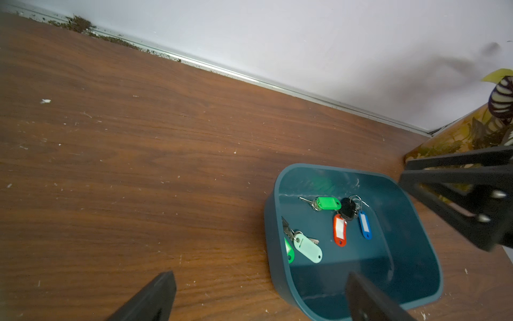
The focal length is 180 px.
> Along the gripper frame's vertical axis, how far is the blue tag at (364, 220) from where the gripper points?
Down: 121mm.
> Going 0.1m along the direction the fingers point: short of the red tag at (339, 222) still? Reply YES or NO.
YES.
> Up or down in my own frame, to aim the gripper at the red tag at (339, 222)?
Down.
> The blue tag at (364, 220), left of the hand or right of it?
Right.
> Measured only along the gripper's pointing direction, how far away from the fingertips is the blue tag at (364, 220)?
Roughly 183mm.
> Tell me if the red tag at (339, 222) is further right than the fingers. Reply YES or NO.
YES.
